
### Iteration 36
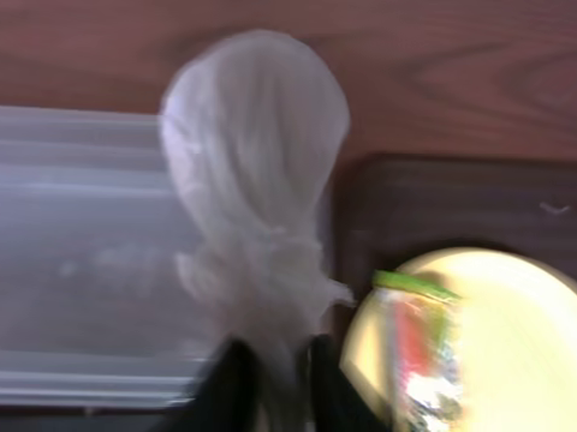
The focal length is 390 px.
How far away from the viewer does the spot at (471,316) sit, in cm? 27.7 centimetres
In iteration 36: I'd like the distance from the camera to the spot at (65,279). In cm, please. 26.4 centimetres
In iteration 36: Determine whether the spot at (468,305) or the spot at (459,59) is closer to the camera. the spot at (468,305)

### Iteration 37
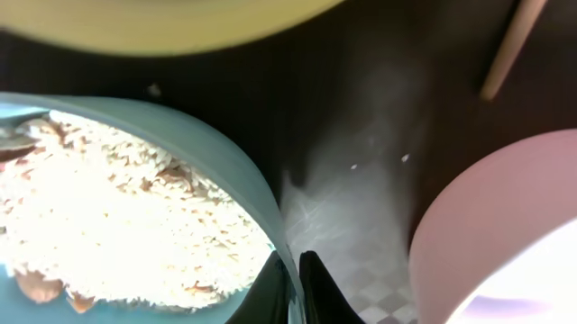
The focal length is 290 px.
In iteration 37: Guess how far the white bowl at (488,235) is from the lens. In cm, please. 7.6 centimetres

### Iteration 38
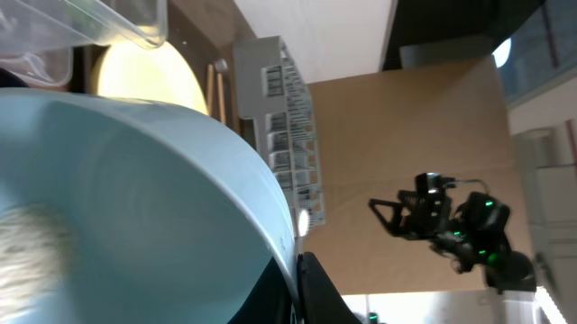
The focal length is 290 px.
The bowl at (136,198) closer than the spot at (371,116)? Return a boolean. true
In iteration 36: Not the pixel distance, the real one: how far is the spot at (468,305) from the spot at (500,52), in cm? 22.4 centimetres
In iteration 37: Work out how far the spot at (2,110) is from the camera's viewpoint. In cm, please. 8.7 centimetres
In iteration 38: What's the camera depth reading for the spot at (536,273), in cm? 47.4 centimetres
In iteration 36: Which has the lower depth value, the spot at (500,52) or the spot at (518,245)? the spot at (518,245)
